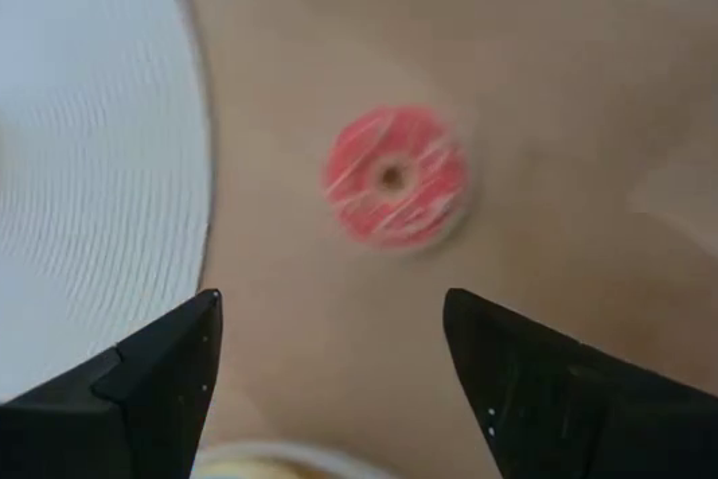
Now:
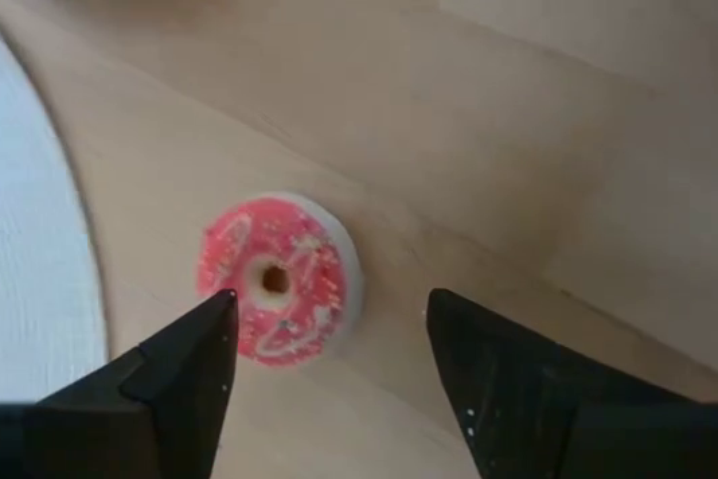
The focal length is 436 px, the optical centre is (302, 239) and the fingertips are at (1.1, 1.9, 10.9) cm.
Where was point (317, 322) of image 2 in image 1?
[435, 211]
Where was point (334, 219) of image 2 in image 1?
[463, 131]
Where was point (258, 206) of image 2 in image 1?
[398, 111]
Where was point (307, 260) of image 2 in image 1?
[436, 157]
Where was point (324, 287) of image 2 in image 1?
[446, 181]
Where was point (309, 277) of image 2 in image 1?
[435, 172]
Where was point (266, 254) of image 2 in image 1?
[398, 152]
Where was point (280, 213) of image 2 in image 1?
[417, 118]
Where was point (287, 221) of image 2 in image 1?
[422, 125]
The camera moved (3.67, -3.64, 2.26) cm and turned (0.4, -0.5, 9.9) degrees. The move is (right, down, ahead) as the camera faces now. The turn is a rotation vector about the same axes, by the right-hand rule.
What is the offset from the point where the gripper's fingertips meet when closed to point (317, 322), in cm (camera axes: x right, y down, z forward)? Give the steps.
In image 1: (435, 211)
Lens distortion: small
Without the rotation = (435, 211) rotated by (-0.4, 0.5, -9.9) degrees = (433, 191)
Disparity in y = 191 − 322 = -131 px
Pixels from centre = 191 − 239 = -48 px
Depth = (focal length × move down − pixels from centre × move ahead) ÷ disparity = (436 × (-3.64) − (-48) × 2.26) ÷ (-131) = (-1587.04 − (-108.48)) ÷ (-131) = -1478.56 ÷ (-131) = 11.3 cm
Right of the camera = (x − centre x) × depth ÷ focal length = (317 − 302) × 11.3 ÷ 436 = 0.4 cm
Down from the camera = (y − centre y) × depth ÷ focal length = (322 − 239) × 11.3 ÷ 436 = 2.2 cm
Offset = (right, down, depth) − fingertips = (0.4, 2.2, 11.3) − (1.1, 1.9, 10.9) = (-0.7, 0.3, 0.4) cm
If I closed now, would that point be between the fingertips? yes
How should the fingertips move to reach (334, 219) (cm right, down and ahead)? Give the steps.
In image 1: (463, 131)
Lens distortion: small
Without the rotation = (463, 131) rotated by (-0.4, 0.5, -9.9) degrees = (446, 107)
Disparity in x = 446 − 334 = 112 px
Pixels from centre = 446 − 302 = 144 px
Depth = (focal length × move right − pixels from centre × move ahead) ÷ disparity = (436 × 3.67 − 144 × 2.26) ÷ 112 = (1600.12 − 325.44) ÷ 112 = 1274.68 ÷ 112 = 11.4 cm
Right of the camera = (x − centre x) × depth ÷ focal length = (334 − 302) × 11.4 ÷ 436 = 0.8 cm
Down from the camera = (y − centre y) × depth ÷ focal length = (219 − 239) × 11.4 ÷ 436 = -0.5 cm
Offset = (right, down, depth) − fingertips = (0.8, -0.5, 11.4) − (1.1, 1.9, 10.9) = (-0.3, -2.4, 0.5) cm
If I closed now, would that point be between the fingertips? no
